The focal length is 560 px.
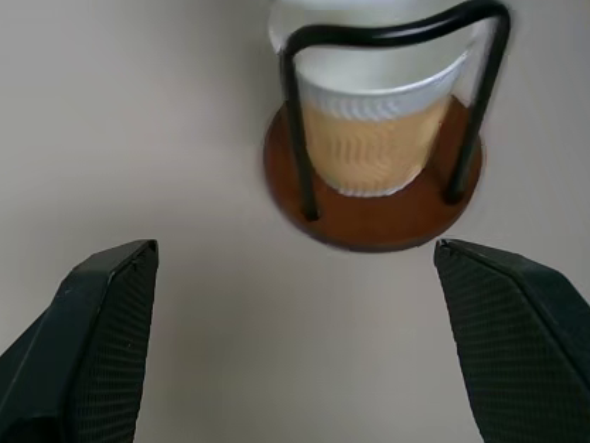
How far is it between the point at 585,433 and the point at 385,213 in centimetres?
19.3

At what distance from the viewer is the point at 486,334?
3.47 inches

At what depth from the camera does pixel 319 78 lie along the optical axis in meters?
0.193

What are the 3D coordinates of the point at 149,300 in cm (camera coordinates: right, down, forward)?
(-2.6, 1.4, 9.7)

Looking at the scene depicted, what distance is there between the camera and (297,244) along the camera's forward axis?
25.6 cm

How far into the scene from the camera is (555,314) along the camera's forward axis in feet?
0.241

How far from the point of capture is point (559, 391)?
6.9cm

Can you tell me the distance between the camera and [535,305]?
75 mm

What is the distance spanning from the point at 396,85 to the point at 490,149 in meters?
0.103

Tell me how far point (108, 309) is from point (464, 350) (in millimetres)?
59

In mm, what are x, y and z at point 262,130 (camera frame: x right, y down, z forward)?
(-17, -46, 286)

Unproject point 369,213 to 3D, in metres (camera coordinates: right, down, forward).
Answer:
(0.033, -0.004, 0.256)

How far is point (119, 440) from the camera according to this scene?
0.246 ft

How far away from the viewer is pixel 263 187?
272 millimetres

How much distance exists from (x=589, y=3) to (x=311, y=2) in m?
0.208

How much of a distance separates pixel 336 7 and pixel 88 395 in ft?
0.490

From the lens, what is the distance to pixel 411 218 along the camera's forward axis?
0.253 metres
